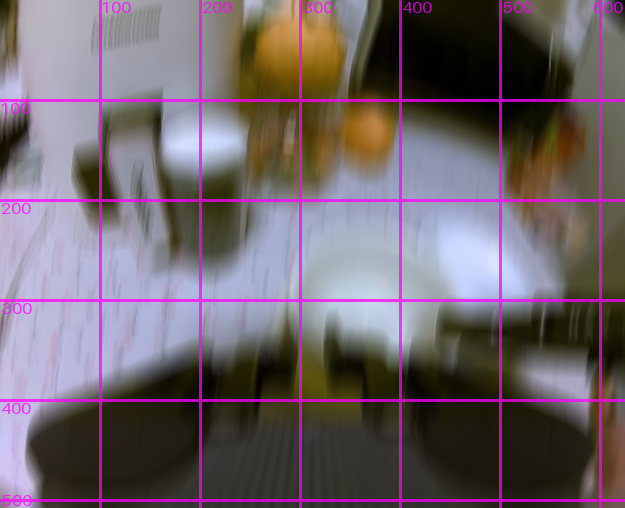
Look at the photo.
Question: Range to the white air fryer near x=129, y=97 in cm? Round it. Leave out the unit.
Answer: 16

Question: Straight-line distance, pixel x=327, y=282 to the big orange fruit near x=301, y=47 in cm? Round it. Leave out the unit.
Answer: 21

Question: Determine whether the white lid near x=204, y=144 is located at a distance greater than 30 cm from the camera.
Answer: No

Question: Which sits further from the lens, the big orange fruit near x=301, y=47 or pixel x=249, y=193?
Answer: pixel x=249, y=193

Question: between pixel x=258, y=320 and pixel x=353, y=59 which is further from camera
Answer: pixel x=353, y=59

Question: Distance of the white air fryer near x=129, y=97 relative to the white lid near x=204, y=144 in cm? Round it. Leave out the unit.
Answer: 8

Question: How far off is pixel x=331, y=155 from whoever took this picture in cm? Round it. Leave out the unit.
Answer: 35

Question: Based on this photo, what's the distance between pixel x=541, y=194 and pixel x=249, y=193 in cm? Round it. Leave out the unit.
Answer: 79

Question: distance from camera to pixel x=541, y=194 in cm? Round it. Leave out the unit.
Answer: 61

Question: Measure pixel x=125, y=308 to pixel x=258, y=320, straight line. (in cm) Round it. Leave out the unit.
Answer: 12

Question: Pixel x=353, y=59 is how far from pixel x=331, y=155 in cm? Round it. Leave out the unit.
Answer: 18

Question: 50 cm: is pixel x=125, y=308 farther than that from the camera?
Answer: No

